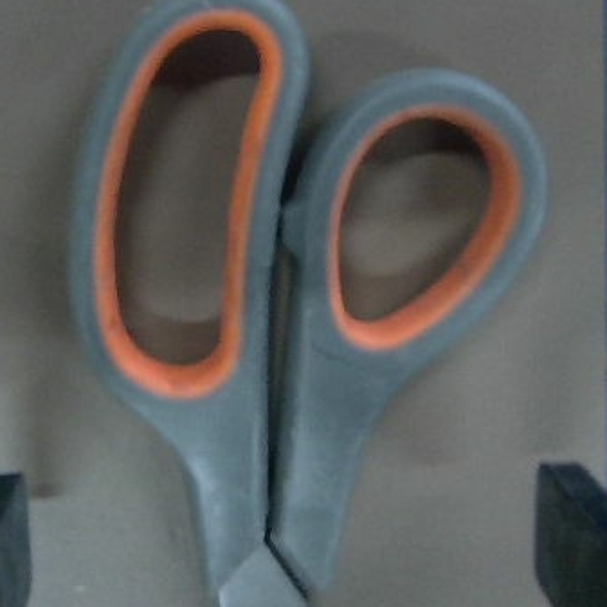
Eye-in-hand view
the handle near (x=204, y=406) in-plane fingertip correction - Left 0.5 inches / up 0.9 inches
